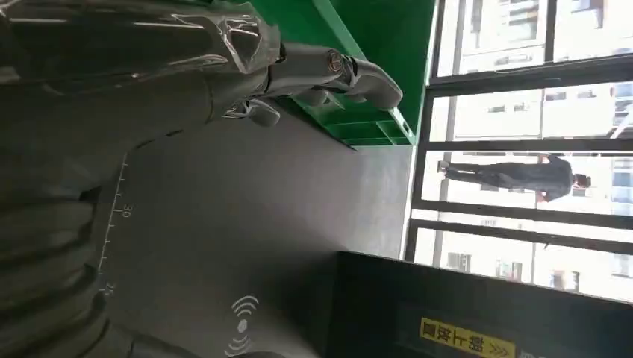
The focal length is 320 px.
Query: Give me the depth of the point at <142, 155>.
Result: ~207 millimeters
